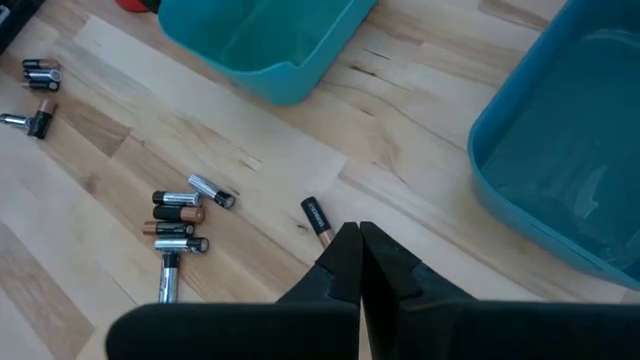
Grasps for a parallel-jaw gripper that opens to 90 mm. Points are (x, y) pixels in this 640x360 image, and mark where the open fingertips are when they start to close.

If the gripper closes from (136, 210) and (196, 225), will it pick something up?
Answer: No

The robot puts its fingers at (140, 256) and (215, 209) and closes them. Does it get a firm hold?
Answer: No

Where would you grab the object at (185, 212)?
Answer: [[151, 203], [216, 245]]

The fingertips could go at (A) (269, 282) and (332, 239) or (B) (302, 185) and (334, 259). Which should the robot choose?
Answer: B

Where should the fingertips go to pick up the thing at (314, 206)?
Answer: [[301, 230], [337, 209]]

